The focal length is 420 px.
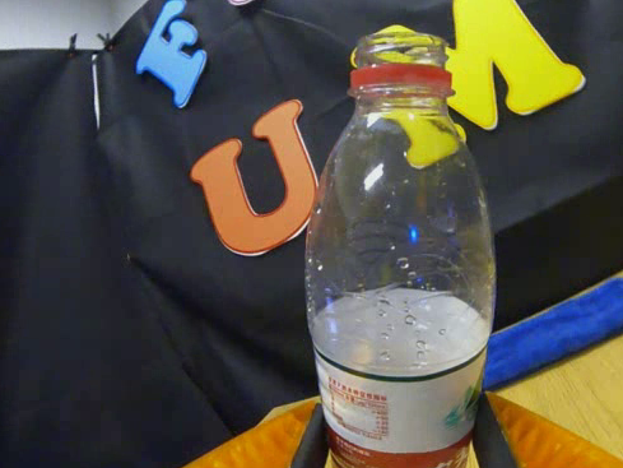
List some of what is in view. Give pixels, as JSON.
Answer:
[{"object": "clear water bottle", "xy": [400, 278]}]

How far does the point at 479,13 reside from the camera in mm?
537

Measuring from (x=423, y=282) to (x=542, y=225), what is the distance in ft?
1.720

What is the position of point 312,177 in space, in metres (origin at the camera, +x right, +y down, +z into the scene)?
(0.000, -0.108, 0.687)

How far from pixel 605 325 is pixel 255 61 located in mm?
805

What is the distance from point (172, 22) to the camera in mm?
944

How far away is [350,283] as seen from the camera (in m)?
0.101

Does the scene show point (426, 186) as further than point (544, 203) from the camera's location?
No

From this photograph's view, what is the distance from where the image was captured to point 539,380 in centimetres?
35.5

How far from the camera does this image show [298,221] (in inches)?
27.58

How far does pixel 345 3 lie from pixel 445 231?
0.744 meters

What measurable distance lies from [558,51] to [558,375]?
54.2 cm

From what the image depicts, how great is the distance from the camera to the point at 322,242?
0.107 m

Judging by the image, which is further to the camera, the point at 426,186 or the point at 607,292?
the point at 607,292

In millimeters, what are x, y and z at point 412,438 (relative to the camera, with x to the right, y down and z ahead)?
(26, 68, 103)

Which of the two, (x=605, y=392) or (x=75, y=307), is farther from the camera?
(x=75, y=307)

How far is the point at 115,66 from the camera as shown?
107.9cm

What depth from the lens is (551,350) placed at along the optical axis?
0.376 meters
